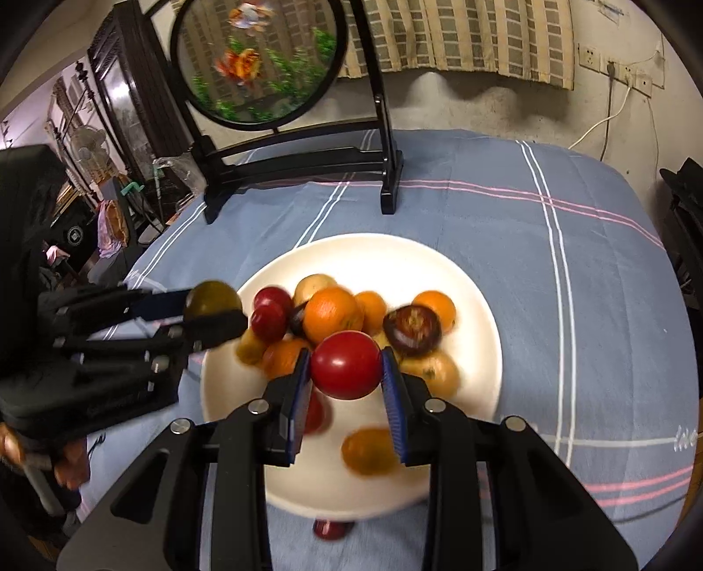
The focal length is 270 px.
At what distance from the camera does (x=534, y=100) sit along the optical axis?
572 millimetres

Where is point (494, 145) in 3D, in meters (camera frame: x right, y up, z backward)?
(0.254, 0.246, -0.372)

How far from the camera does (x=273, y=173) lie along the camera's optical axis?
42.8cm

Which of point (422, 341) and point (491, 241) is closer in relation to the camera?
point (422, 341)

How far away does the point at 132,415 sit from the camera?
6.2 centimetres

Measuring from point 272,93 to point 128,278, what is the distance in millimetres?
420

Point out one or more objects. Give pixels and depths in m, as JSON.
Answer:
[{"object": "glossy red fruit", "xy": [346, 364], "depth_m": 0.104}]

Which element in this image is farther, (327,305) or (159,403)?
(327,305)

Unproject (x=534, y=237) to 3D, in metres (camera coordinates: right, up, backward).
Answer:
(0.208, 0.055, -0.246)

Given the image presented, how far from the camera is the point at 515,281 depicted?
227mm

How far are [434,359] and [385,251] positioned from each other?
0.405 ft

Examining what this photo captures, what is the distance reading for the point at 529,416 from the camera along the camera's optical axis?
0.510 ft

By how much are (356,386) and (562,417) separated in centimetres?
18.0

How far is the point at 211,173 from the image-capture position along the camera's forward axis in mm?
443

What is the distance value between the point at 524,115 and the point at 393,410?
102.3 cm

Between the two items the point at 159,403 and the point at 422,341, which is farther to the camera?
the point at 422,341

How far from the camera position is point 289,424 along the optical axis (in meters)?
0.074

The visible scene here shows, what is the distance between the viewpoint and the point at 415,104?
78.9 centimetres
